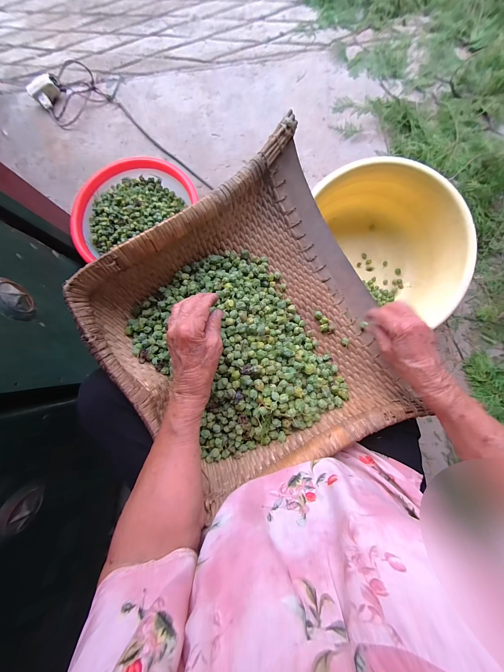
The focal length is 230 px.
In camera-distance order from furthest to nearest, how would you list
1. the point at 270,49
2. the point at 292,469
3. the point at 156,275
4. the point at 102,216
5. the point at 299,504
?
the point at 270,49 > the point at 102,216 > the point at 156,275 > the point at 292,469 > the point at 299,504

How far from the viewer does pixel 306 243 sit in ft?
1.395

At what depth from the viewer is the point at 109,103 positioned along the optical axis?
82.6cm

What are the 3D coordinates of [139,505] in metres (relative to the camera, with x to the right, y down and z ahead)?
(-0.120, 0.181, 0.246)

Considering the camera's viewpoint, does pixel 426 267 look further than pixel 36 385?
Yes

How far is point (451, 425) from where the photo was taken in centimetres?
28.9

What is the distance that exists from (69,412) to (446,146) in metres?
1.313

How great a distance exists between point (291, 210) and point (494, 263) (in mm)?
779

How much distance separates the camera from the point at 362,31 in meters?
0.854

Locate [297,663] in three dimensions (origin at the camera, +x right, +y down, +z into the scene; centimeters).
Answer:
(3.0, 22.1, 15.5)

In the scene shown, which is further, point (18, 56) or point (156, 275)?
point (18, 56)

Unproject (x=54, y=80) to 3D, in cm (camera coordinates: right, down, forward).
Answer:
(-68.8, -89.1, 80.6)

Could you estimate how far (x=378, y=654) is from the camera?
15.3 centimetres

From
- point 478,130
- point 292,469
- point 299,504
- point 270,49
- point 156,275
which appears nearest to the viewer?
point 299,504

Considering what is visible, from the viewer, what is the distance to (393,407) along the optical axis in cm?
35.1

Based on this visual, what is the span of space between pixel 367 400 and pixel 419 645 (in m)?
0.267

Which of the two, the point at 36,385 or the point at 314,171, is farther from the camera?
the point at 314,171

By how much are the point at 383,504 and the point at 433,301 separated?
59.2 centimetres

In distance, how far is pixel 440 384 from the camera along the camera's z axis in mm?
287

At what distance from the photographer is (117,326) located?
37.1 centimetres

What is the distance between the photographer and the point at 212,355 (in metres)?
0.283

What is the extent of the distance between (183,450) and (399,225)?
0.814 metres

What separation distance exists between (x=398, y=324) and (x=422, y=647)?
0.281 meters
